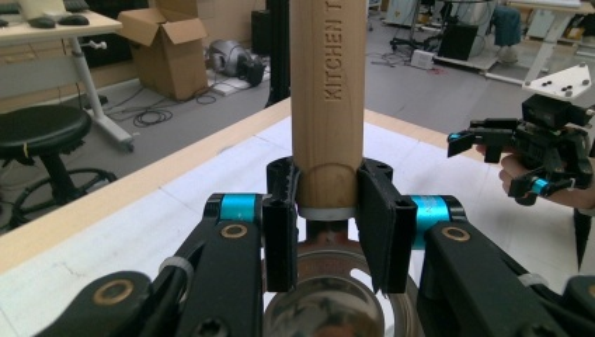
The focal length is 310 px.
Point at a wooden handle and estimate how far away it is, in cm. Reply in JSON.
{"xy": [327, 28], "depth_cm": 8.8}
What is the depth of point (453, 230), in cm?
7.0
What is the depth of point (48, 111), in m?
1.032
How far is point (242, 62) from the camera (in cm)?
241.9
